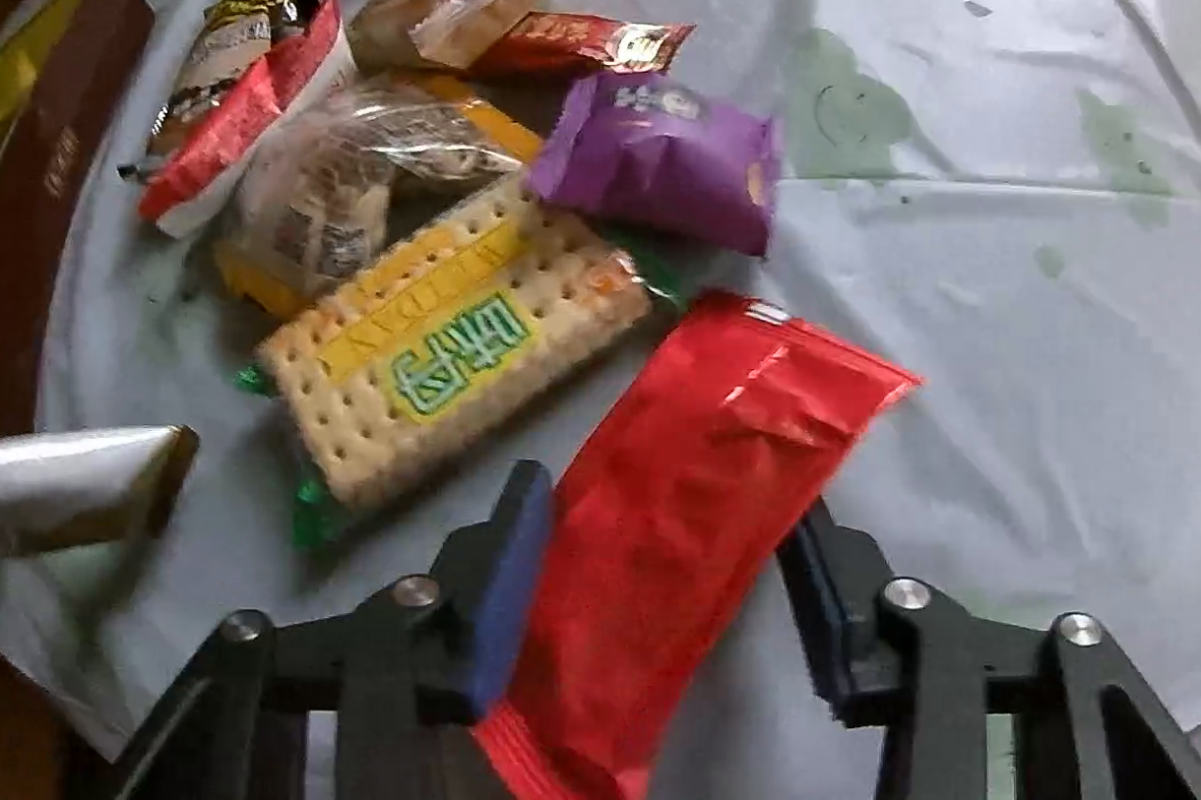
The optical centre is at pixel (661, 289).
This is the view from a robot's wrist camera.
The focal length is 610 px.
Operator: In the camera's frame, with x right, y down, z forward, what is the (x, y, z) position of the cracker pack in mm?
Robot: -43, 9, 126
